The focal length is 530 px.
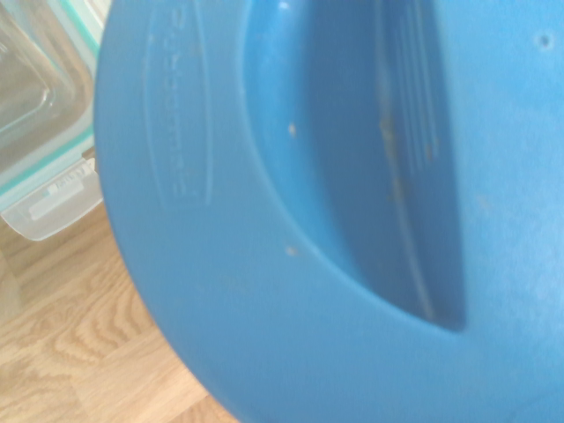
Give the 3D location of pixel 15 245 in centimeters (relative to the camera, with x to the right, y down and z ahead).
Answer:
(-16.2, 2.3, 32.7)

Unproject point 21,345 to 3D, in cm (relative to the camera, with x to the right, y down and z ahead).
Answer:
(-15.2, 8.1, 31.4)

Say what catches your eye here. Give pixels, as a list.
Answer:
- blue lid (265, 221)

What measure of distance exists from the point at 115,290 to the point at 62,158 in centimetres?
9.2

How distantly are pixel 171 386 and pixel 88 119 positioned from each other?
155 mm

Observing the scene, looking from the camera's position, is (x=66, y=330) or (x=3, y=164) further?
(x=66, y=330)

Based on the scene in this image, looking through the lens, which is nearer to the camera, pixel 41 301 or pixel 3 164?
pixel 3 164

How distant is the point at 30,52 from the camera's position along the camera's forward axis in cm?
28.7

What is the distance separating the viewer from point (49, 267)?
0.323 metres

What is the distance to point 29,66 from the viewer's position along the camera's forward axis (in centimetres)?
28.4

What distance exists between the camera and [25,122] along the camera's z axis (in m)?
0.273

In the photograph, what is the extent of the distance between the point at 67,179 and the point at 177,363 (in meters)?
0.121

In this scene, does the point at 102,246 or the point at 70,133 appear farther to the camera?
the point at 102,246

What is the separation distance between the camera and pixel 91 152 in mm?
271

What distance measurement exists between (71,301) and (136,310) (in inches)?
1.52

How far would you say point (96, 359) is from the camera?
311mm

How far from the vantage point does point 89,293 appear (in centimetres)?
32.0

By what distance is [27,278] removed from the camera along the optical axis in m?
0.322
